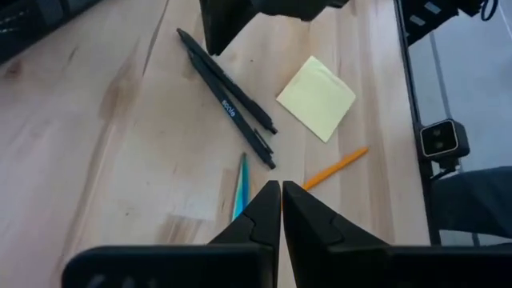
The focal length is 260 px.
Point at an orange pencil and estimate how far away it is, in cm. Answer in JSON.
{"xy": [354, 156], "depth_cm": 30.7}
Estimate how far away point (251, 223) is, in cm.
6.7
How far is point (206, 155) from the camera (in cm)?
23.5
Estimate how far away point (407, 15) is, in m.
0.632
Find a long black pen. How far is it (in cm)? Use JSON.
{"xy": [254, 139], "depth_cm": 25.5}
